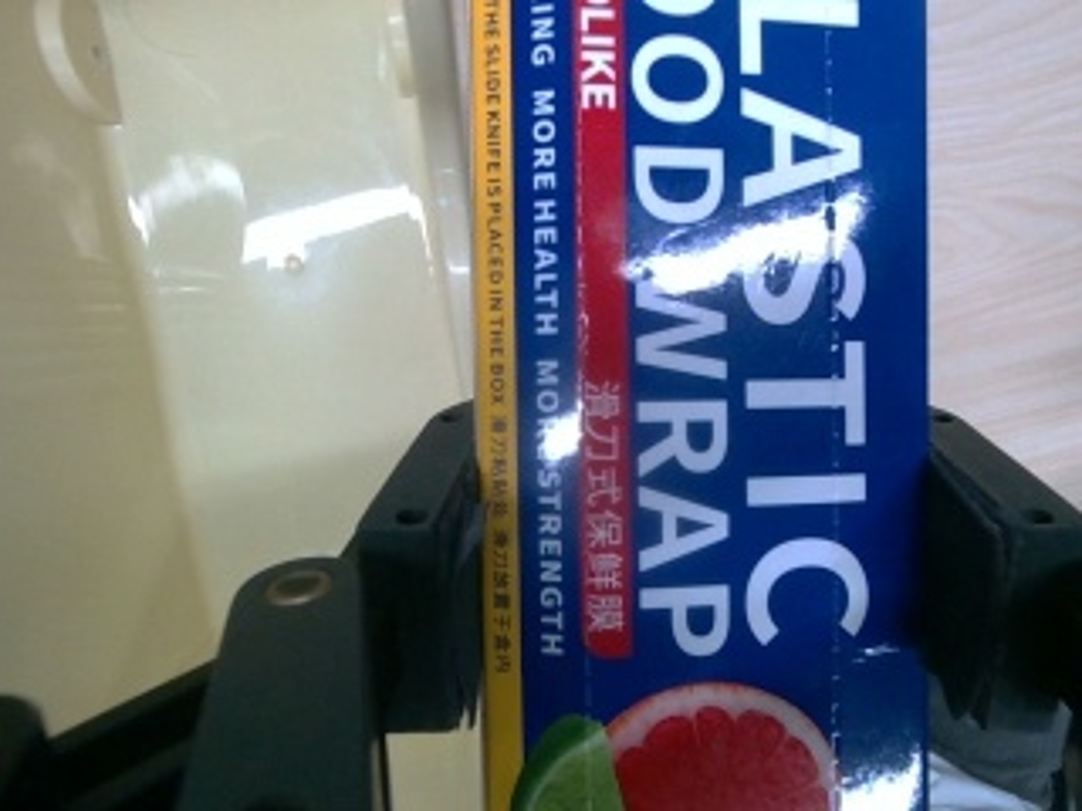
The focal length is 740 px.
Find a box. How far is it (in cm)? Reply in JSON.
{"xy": [701, 197], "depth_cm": 8.4}
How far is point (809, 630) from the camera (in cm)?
8.5
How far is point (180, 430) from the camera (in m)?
0.338
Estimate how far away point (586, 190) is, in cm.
8.4
